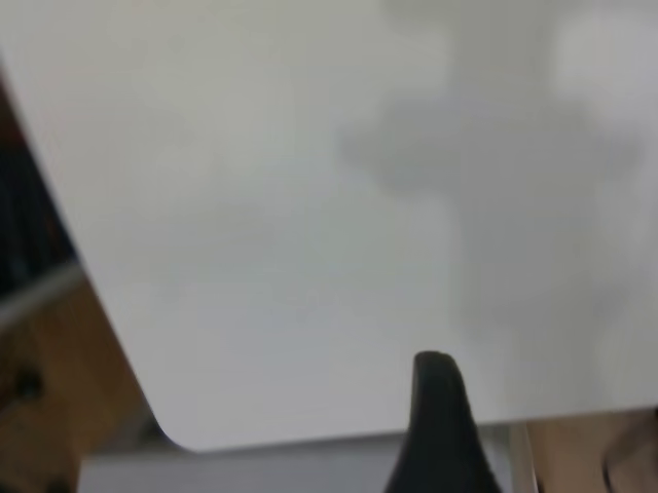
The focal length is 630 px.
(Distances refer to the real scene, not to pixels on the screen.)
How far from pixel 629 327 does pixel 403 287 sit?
0.133 m

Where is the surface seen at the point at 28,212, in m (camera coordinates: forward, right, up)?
(1.487, -0.719, 0.099)

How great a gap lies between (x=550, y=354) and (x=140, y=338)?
284mm

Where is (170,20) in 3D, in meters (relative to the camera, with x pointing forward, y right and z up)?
(0.380, -0.099, 0.140)

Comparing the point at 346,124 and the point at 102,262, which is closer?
the point at 346,124

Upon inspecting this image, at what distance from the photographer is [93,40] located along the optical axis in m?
0.396

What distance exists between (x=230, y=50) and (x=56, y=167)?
0.499 ft

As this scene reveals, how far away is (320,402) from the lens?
1.453ft

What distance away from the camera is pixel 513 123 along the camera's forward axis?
0.350m

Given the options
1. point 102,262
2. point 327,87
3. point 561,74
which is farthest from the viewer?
point 102,262

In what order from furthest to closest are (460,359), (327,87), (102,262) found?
(102,262)
(460,359)
(327,87)

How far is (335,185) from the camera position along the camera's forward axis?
386 millimetres

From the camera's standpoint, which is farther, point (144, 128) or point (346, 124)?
point (144, 128)

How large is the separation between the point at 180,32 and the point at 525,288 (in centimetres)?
25.7

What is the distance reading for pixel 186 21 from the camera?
378mm

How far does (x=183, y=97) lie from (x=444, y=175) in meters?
0.168

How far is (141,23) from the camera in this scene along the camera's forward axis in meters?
0.385

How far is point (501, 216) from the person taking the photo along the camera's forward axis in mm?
367

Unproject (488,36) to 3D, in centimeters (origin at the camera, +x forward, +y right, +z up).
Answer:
(33.9, 8.2, 11.7)

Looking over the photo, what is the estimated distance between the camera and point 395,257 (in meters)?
0.392

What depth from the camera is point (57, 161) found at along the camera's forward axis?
430 mm

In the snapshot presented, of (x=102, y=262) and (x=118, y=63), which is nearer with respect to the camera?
(x=118, y=63)

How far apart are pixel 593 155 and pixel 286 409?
264 mm
